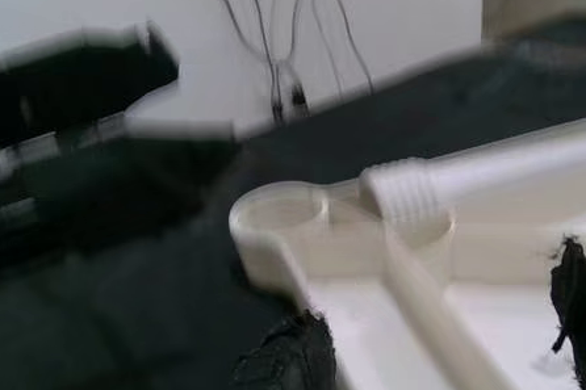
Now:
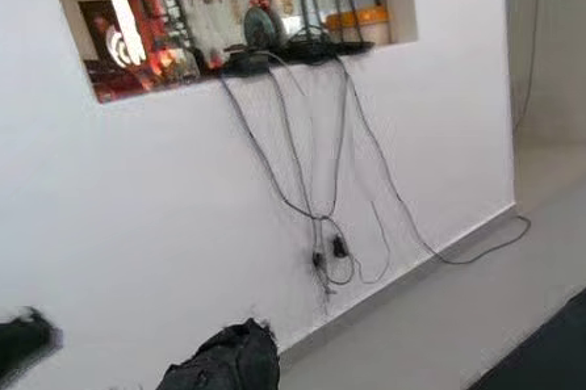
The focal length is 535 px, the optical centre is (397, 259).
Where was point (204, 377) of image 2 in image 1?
on the gripper
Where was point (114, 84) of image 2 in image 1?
out of view
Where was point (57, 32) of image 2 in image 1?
out of view
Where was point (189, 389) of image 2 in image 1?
on the gripper
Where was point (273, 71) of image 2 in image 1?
out of view
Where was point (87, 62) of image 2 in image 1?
out of view
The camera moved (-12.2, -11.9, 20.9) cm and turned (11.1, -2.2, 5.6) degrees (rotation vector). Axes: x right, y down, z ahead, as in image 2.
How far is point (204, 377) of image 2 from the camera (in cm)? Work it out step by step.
Same point in image 1: it moves with the camera, so can't triangulate
Depth ≈ 7.9 cm
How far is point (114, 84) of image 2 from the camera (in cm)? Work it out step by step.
Same point in image 1: out of view, so can't triangulate
Depth ≈ 114.6 cm
